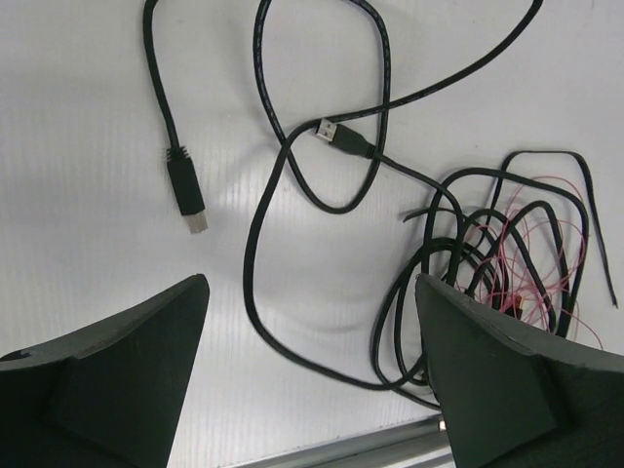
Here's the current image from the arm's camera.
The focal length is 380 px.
dist the spot at pixel (x=300, y=160) to the spot at pixel (x=156, y=324) (cm)? 18.5 centimetres
Report the depth value at the spot at pixel (x=156, y=324). (in cm) 10.3 centimetres
Next, the distance between the spot at pixel (x=300, y=229) and the spot at pixel (x=18, y=138). (in cm) 17.1 centimetres
Seen from the camera, which is farther off, the spot at pixel (x=300, y=229) or the spot at pixel (x=421, y=435)? the spot at pixel (x=421, y=435)
Determine whether the spot at pixel (x=446, y=270) is positioned at a distance of less than 80 centimetres from the camera. Yes or no? yes
How far back is the spot at pixel (x=560, y=104) relative to the spot at pixel (x=18, y=138), as seen by the camera (cm)? 17.6 centimetres
Could you estimate how far the spot at pixel (x=300, y=160) is from the camera (cm)? 26.7 centimetres
